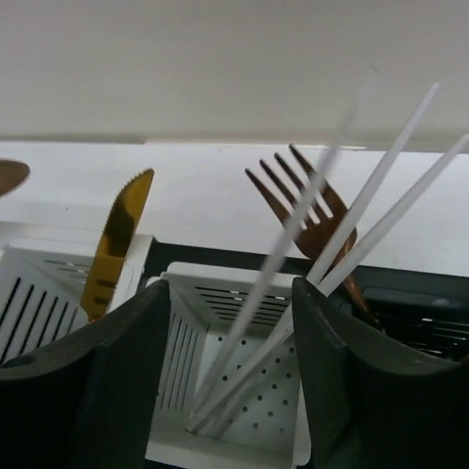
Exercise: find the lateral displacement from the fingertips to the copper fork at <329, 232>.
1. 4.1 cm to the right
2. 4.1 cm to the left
1.

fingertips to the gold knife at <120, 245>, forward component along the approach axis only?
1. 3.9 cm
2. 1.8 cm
1.

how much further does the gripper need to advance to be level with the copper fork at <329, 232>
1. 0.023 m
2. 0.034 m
1.

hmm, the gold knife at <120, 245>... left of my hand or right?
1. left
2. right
1.

